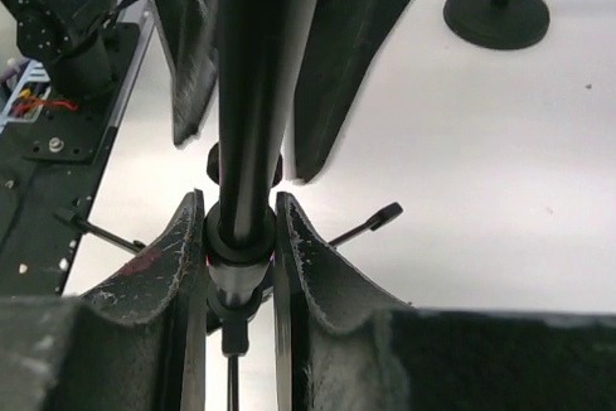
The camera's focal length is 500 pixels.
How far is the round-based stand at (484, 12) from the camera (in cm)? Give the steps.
Physical size ≈ 10.8 cm
Endpoints: (444, 4), (548, 26)
Apparent size = sqrt((548 - 444)^2 + (26 - 4)^2) = 106 px
Distance from the camera = focal length * physical size / apparent size = 500 * 10.8 / 106 = 50.9 cm
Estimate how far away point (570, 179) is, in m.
0.41
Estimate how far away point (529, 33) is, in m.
0.51
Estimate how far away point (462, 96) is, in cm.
47.9
